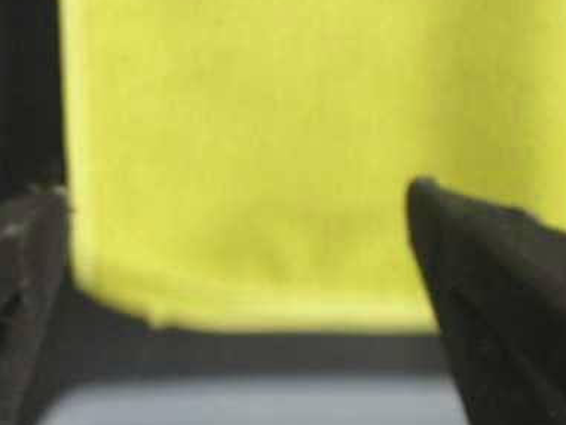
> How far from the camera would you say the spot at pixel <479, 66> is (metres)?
0.268 m.
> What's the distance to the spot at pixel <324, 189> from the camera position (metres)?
0.274 m.
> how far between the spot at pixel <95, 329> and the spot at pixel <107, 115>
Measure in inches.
2.6 in.
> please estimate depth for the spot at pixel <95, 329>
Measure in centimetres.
29.0 cm.
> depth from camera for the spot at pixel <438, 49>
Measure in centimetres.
26.7 cm.
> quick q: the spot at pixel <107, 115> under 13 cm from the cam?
No.
